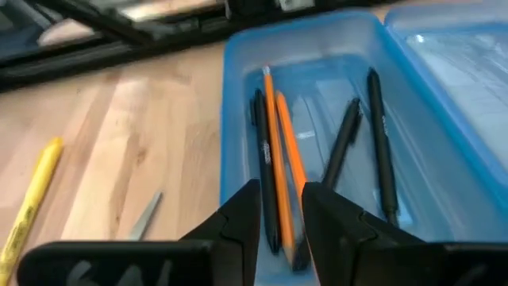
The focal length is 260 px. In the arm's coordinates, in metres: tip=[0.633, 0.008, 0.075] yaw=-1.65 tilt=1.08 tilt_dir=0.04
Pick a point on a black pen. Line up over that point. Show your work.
Black pen: pixel (259, 119)
Going straight down, the gripper lands at: (294, 237)
Gap right in the picture: about -0.020 m
Gap up in the picture: about 0.096 m
Picture right, in the arm's axes = (cos(yaw), sin(yaw)) = (cos(-1.65), sin(-1.65)) = (-0.079, -0.997)
Picture up, in the arm's axes = (-sin(yaw), cos(yaw)) = (0.997, -0.079)
Move = gap right * picture right + gap up * picture up = -0.020 * (-0.079, -0.997) + 0.096 * (0.997, -0.079) = (0.097, 0.012) m
New position = tip + move = (0.633, 0.008) + (0.097, 0.012) = (0.730, 0.020) m
Distance to move = sqrt(0.097^2 + 0.012^2) = 0.098 m
Lined up already (within 0.02 m)? 0.098 >= 0.02, so no
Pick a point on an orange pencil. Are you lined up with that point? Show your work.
Orange pencil: pixel (282, 195)
Going straight down, the gripper lands at: (294, 237)
Gap right in the picture: about -0.005 m
Gap up in the picture: about 0.028 m
Picture right, in the arm's axes = (cos(yaw), sin(yaw)) = (cos(-1.65), sin(-1.65)) = (-0.079, -0.997)
Picture up, in the arm's axes = (-sin(yaw), cos(yaw)) = (0.997, -0.079)
Move = gap right * picture right + gap up * picture up = -0.005 * (-0.079, -0.997) + 0.028 * (0.997, -0.079) = (0.028, 0.003) m
New position = tip + move = (0.633, 0.008) + (0.028, 0.003) = (0.661, 0.011) m
Distance to move = sqrt(0.028^2 + 0.003^2) = 0.028 m
Lined up (within 0.02 m)? 0.028 >= 0.02, so no
